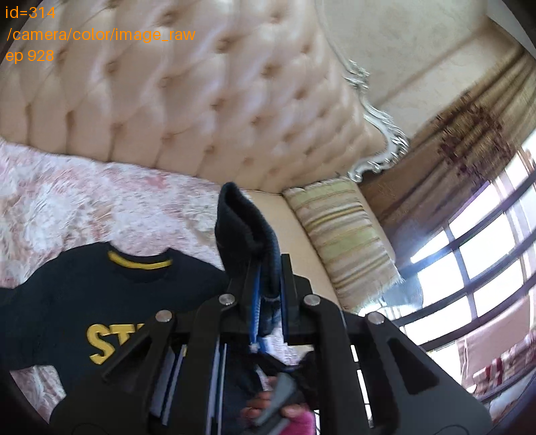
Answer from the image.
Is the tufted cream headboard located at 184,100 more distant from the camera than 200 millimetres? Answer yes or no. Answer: Yes
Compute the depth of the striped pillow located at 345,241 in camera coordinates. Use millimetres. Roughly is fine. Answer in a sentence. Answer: From the viewpoint of this photo, the striped pillow located at 345,241 is 698 millimetres away.
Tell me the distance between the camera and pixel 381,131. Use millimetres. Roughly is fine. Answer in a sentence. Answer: By my estimate, pixel 381,131 is 865 millimetres from the camera.
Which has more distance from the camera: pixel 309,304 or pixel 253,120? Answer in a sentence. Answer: Of pixel 253,120 and pixel 309,304, the one farther from the camera is pixel 253,120.
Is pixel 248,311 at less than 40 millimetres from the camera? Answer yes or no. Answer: No
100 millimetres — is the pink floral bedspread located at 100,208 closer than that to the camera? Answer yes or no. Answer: No
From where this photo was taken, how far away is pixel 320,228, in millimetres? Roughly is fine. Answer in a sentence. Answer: Looking through the camera, pixel 320,228 is about 732 millimetres away.
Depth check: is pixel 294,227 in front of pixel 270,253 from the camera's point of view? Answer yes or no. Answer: No
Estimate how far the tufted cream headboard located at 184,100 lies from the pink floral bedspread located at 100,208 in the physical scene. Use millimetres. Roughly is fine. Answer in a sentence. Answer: Taking depth into account, the pink floral bedspread located at 100,208 and the tufted cream headboard located at 184,100 are 275 millimetres apart.
